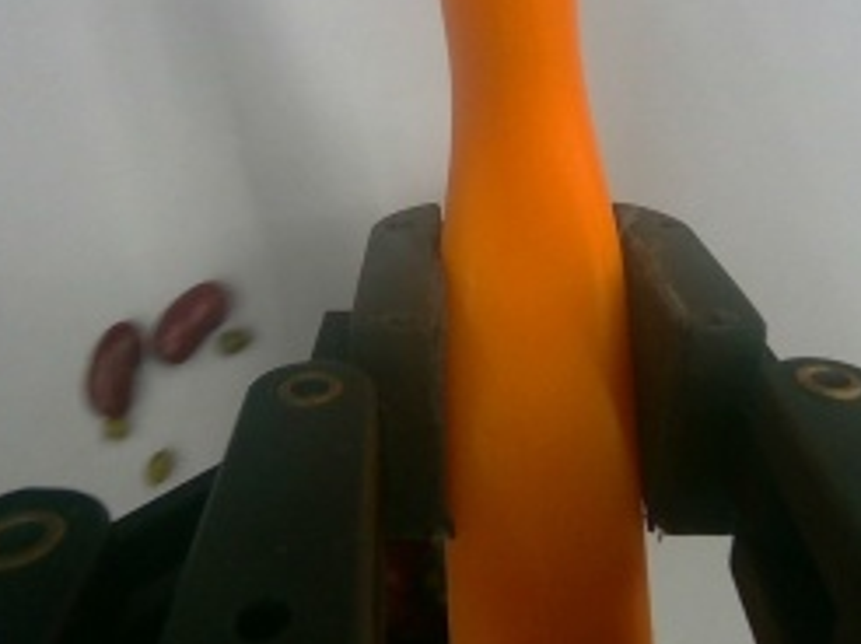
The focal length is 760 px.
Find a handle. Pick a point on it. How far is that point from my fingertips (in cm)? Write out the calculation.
Where the fingertips would meet: pixel (527, 323), depth: about 11.2 cm
Handle: pixel (523, 386), depth: about 7.9 cm
Forward = object depth - fingertip depth = 7.9 - 11.2 = -3.3 cm
Right of the fingertips: about -0.3 cm
Down from the fingertips: about 0.5 cm
Distance = sqrt(forward^2 + right^2 + down^2) = sqrt((-3.3)^2 + (-0.3)^2 + 0.5^2) = 3.4 cm
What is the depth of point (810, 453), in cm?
6.3
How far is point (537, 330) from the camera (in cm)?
7.9
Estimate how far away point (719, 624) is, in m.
0.155
